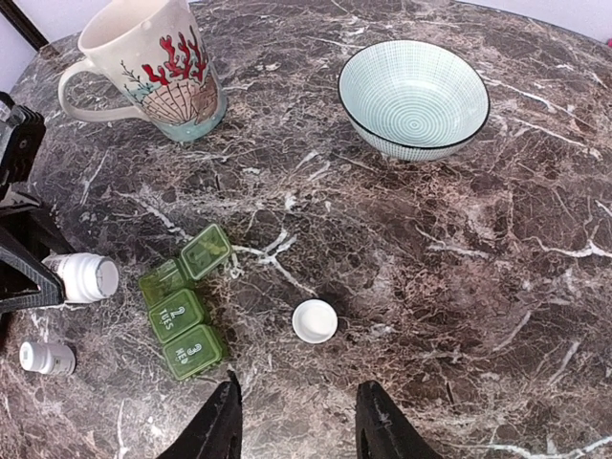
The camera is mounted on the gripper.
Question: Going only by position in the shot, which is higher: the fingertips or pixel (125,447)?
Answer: The fingertips.

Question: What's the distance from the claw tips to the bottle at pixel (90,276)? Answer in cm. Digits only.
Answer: 14.6

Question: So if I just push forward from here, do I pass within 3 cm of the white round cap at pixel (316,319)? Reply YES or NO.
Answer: NO.

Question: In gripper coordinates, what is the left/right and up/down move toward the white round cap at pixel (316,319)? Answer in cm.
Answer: 1.2 right, then 6.0 down

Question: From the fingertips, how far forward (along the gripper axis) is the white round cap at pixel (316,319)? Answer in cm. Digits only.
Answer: 10.6

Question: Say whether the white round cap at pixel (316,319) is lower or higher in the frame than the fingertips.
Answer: Higher.

